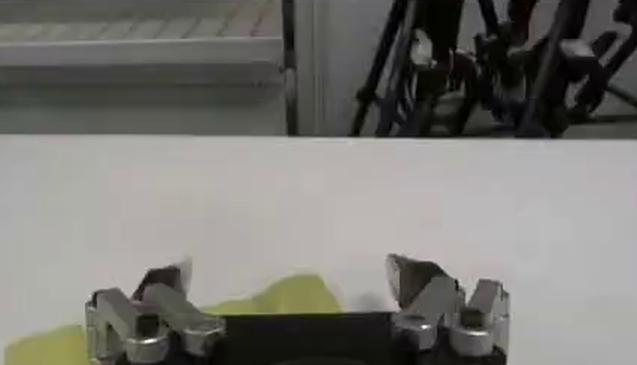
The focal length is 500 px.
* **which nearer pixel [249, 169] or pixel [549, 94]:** pixel [249, 169]
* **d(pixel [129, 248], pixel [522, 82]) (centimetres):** 87.9
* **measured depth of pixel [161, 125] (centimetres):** 125.2
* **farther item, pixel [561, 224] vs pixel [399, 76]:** pixel [399, 76]
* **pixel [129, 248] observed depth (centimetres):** 27.0
